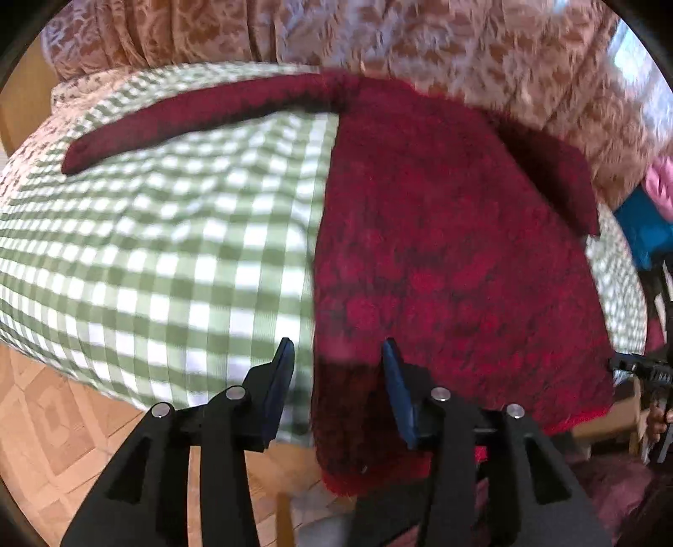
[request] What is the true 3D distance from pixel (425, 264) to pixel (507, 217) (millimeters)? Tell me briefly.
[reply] Roughly 113 mm.
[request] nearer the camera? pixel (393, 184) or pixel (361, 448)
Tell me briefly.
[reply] It's pixel (361, 448).
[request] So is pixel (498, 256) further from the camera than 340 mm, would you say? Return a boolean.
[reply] False
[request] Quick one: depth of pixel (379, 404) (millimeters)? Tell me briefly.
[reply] The depth is 105 mm.
